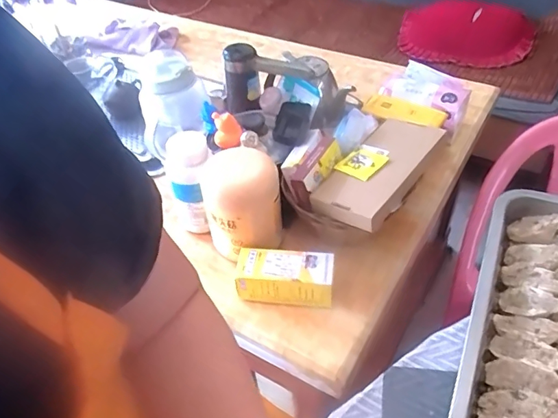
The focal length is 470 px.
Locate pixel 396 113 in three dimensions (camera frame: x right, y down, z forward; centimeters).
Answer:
(21.2, -17.2, 85.5)

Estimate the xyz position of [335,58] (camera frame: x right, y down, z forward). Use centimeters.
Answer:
(14.4, -38.4, 121.0)

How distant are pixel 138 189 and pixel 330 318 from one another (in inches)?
16.64

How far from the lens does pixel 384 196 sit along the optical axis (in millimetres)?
645

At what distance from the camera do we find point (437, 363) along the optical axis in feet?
1.505

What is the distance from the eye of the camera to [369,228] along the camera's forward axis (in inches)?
24.70

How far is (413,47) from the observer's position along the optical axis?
1642 mm

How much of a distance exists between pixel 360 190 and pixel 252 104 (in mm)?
307

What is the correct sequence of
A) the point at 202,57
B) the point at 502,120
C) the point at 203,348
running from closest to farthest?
1. the point at 203,348
2. the point at 202,57
3. the point at 502,120

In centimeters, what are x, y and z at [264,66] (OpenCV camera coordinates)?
(-2.4, -24.8, 82.2)

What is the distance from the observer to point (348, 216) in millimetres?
645

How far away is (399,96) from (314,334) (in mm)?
508

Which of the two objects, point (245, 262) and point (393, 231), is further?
point (393, 231)

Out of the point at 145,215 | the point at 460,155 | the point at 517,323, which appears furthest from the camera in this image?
the point at 460,155

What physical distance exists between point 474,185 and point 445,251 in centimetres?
30.0

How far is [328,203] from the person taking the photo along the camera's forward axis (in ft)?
2.167

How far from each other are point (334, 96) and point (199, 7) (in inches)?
54.40

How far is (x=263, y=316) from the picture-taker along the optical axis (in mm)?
673

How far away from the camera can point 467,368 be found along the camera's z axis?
41.0cm

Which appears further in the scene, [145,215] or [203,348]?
[203,348]

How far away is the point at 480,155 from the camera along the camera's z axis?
58.60 inches

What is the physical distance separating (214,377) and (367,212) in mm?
360

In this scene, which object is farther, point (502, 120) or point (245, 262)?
point (502, 120)
